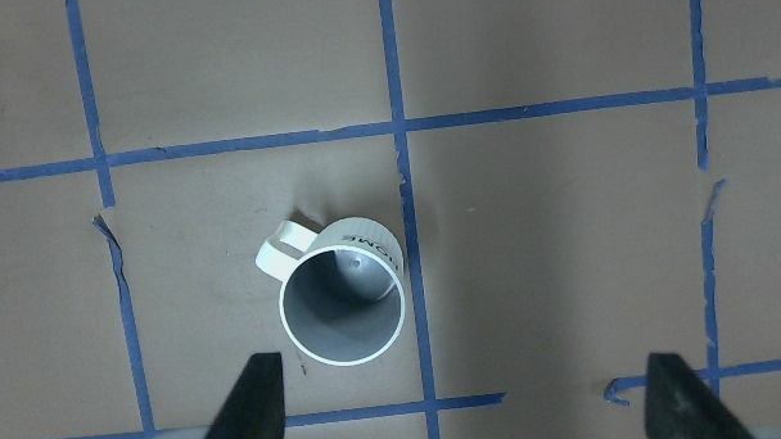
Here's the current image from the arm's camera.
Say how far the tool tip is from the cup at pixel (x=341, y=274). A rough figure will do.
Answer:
About 13 inches.
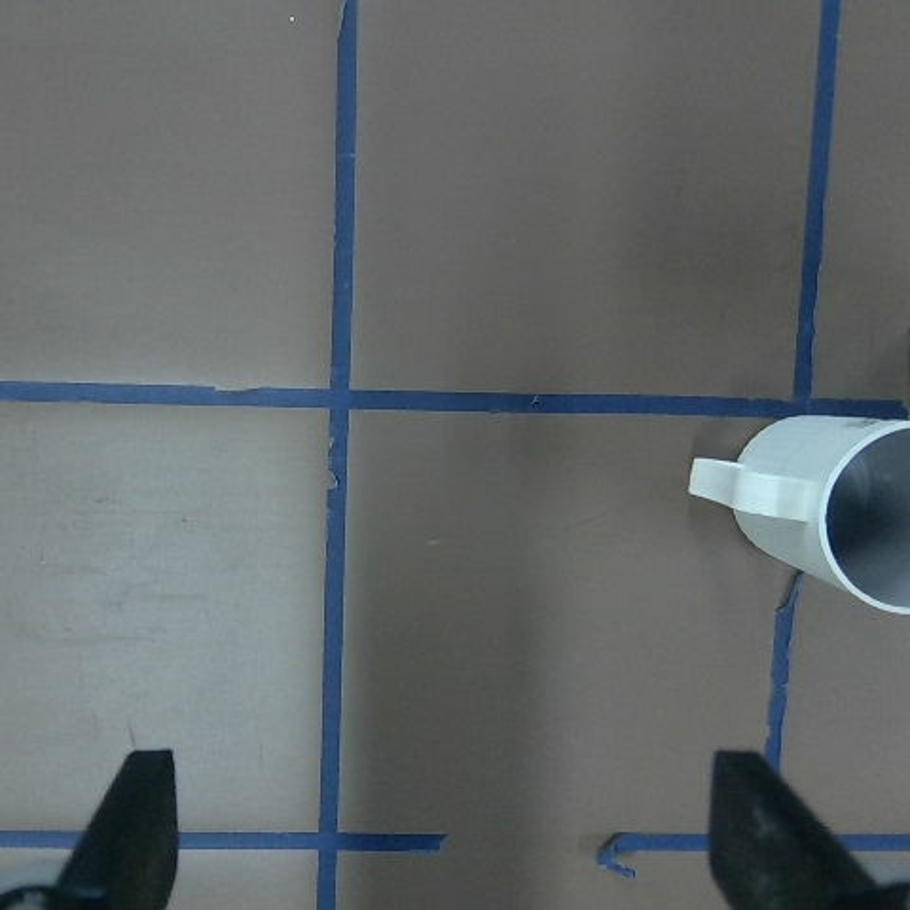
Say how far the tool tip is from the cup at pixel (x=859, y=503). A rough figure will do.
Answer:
About 15 inches.
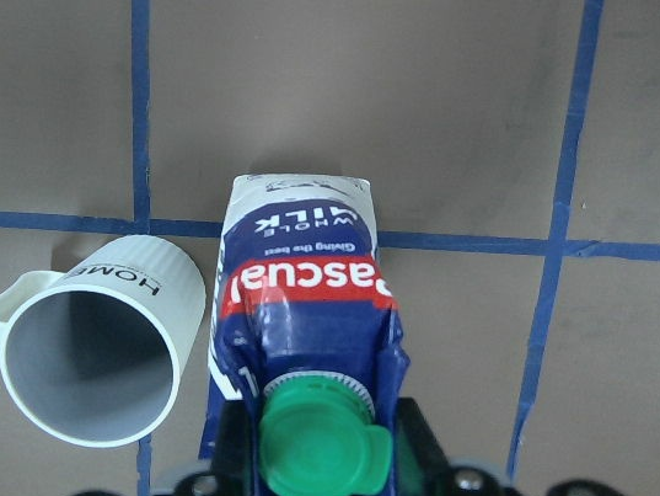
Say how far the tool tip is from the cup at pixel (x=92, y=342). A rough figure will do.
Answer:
About 9 inches.
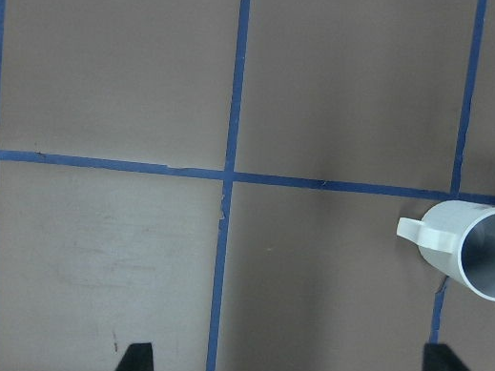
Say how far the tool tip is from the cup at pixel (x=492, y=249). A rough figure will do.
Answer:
About 14 inches.
